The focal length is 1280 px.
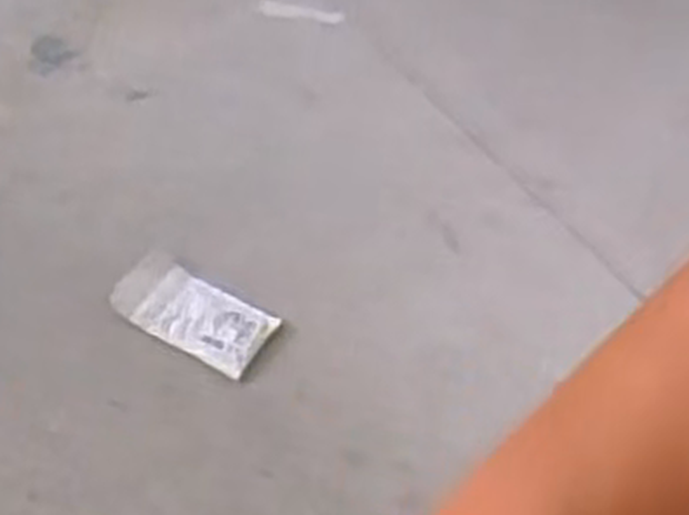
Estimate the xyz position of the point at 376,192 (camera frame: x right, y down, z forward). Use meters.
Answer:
(0.044, -0.092, 1.841)

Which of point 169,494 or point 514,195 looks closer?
point 169,494

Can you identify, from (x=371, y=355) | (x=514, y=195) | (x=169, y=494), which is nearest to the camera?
(x=169, y=494)

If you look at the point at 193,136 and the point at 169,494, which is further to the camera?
the point at 193,136

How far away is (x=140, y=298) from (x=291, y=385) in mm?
231

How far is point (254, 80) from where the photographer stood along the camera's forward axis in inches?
76.83

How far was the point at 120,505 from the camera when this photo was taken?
1.479 m

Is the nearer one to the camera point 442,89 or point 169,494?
point 169,494

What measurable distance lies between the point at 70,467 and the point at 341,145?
2.134ft

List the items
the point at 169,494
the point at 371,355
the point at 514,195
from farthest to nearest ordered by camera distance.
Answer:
the point at 514,195 > the point at 371,355 > the point at 169,494

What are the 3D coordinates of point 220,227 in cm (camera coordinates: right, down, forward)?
(-17.3, -4.2, 176.5)

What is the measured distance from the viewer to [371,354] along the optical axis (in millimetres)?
1658

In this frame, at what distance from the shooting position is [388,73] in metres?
1.985

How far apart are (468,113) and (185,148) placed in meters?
0.427

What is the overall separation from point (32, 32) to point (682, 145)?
3.248 feet

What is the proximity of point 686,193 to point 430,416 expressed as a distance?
56.1 cm

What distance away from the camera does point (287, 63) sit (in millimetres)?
1982

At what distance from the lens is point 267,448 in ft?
5.078

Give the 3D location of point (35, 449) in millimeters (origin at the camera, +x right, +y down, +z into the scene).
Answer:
(-373, 233, 1509)

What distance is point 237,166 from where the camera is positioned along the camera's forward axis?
72.26 inches

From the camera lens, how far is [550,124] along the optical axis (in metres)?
1.944

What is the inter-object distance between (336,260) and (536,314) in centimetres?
27.5

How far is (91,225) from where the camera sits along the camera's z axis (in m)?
1.740
